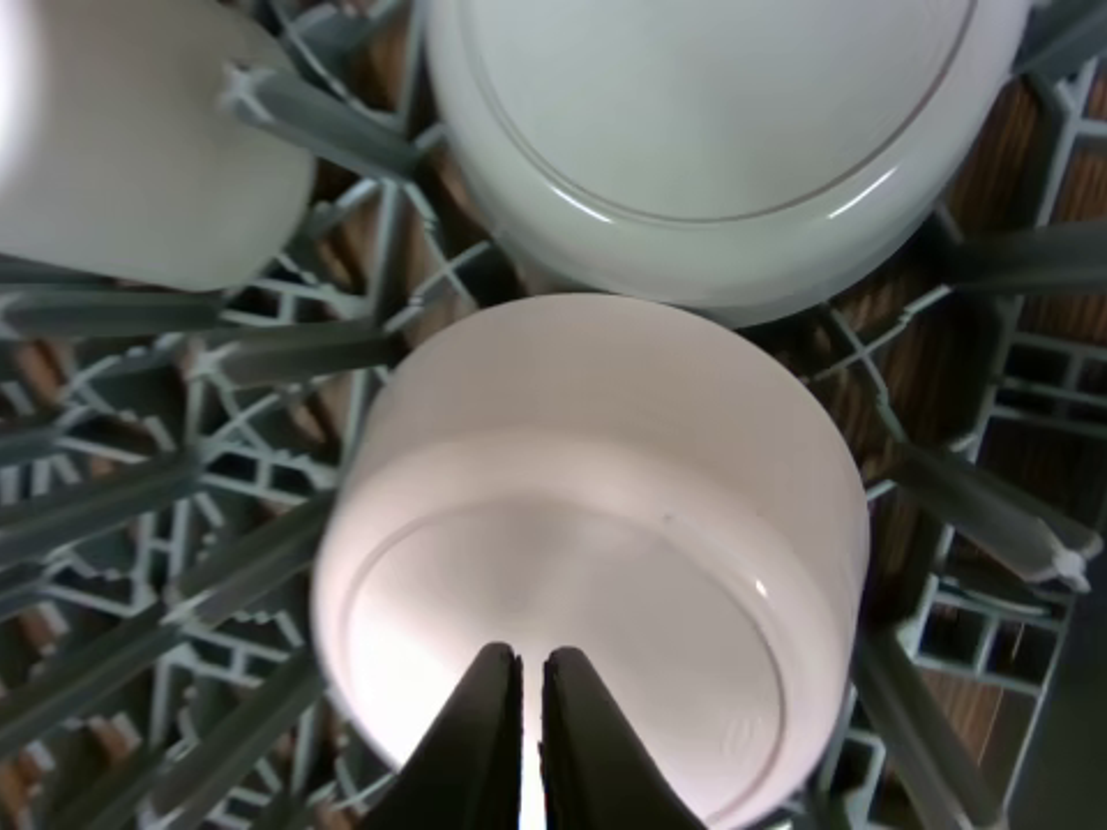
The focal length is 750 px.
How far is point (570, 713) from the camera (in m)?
0.073
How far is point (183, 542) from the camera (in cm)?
23.7
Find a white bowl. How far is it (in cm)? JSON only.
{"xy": [711, 146], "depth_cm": 12.1}
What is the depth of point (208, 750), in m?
0.184
